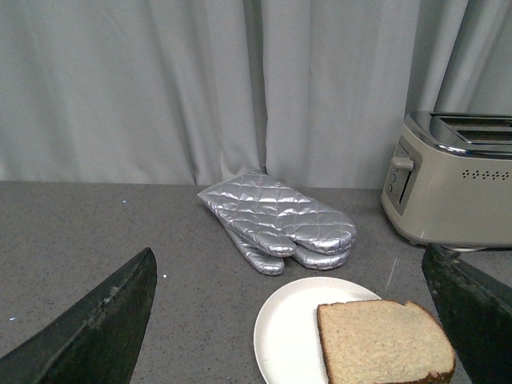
In the gripper's forward direction, the gap from the tips to the bread at 383,345 measures 14.5 centimeters.
To face the plate at 284,331 head-on, the arm should shift in its camera frame down.
Seen from the camera, the plate at 284,331 lies at a depth of 39.5 centimeters.
To center on the bread at 383,345, the arm must translate right.
For the fingers to point right at the bread at 383,345, the wrist-cam view says move down.
